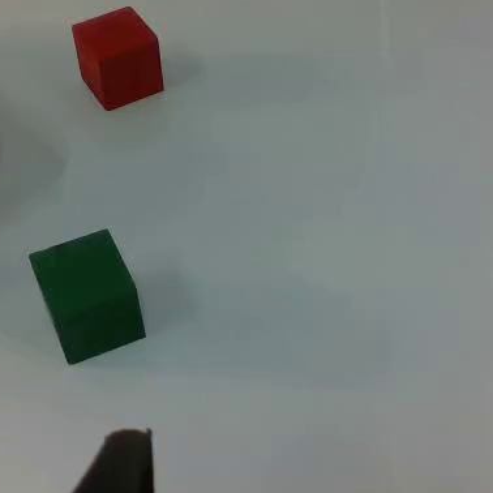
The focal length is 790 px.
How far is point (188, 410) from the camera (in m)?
0.437
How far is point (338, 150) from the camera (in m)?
0.563
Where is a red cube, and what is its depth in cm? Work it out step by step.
Location: (118, 56)
Opposite edges: (104, 14), (134, 101)
Apparent size = √((134 − 104)² + (101 − 14)²) = 92 px
Physical size ≈ 6.6 cm
Distance from the camera = focal length × physical size ÷ apparent size = 790 × 6.6 ÷ 92 = 56.7 cm
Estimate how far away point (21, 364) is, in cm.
46.2
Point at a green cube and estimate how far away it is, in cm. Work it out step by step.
Location: (89, 296)
Opposite edges: (70, 240), (111, 350)
Apparent size = √((111 − 70)² + (350 − 240)²) = 117 px
Physical size ≈ 6.8 cm
Distance from the camera = focal length × physical size ÷ apparent size = 790 × 6.8 ÷ 117 = 45.9 cm
